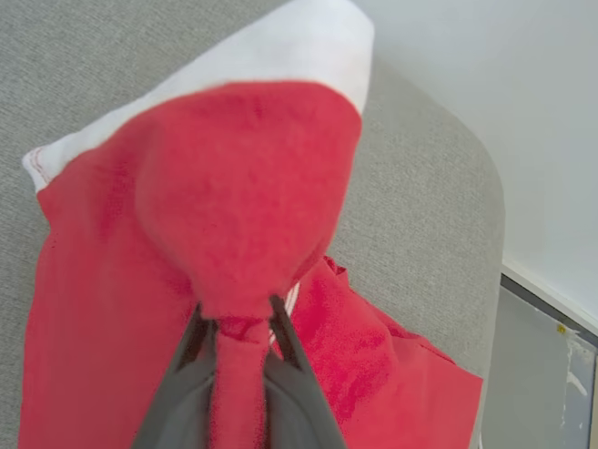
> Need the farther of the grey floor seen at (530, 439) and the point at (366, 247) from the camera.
grey floor seen at (530, 439)
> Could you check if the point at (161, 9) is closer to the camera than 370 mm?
Yes
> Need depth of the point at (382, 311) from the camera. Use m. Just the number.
0.32
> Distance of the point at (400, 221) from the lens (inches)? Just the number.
14
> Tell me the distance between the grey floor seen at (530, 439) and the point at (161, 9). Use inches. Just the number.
37
